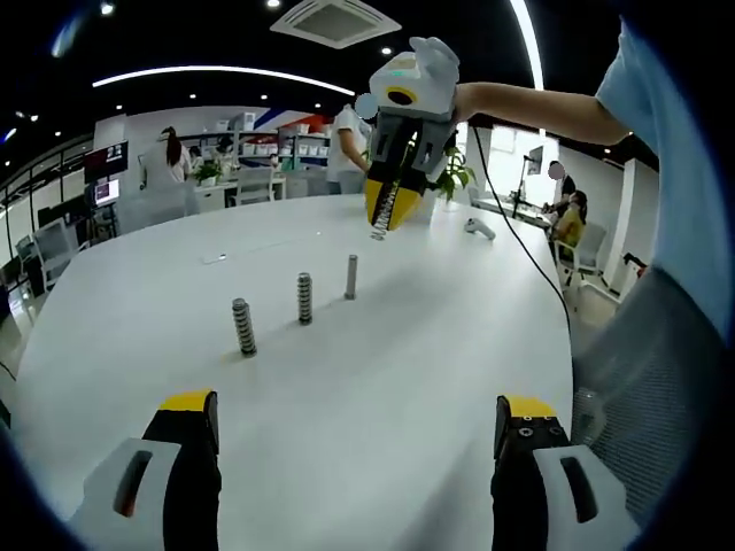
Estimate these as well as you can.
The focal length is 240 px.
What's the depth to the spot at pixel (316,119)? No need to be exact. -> 525 centimeters
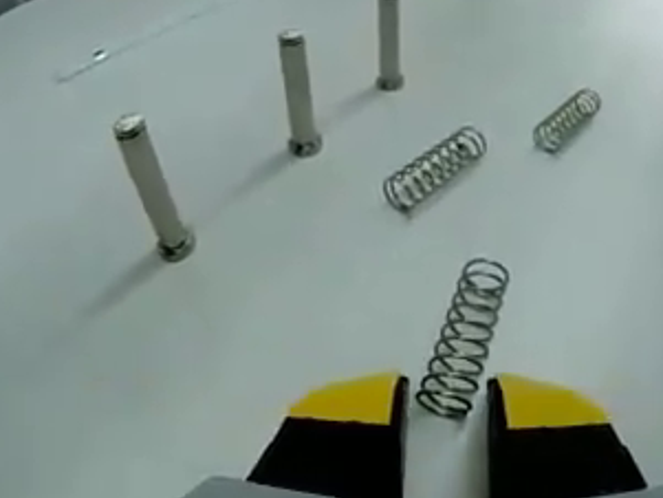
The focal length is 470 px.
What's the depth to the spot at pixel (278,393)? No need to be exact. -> 14 centimeters
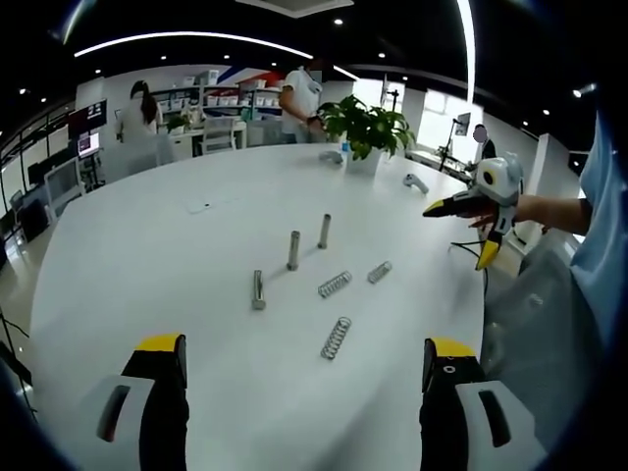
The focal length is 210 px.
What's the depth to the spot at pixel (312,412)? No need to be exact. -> 14 centimeters
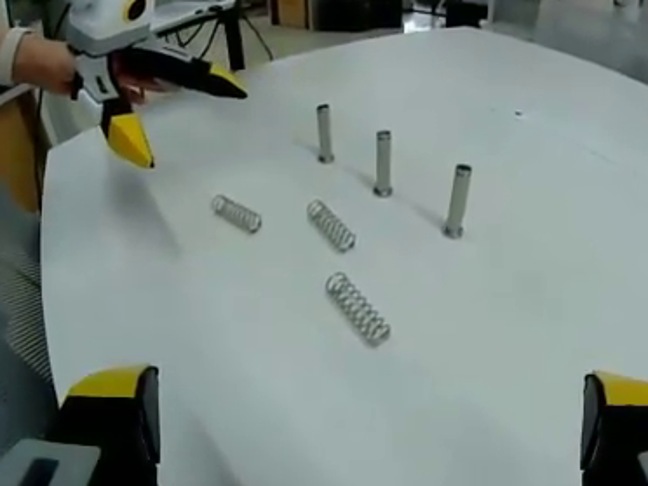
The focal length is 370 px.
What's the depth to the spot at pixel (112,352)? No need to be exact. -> 21 centimeters
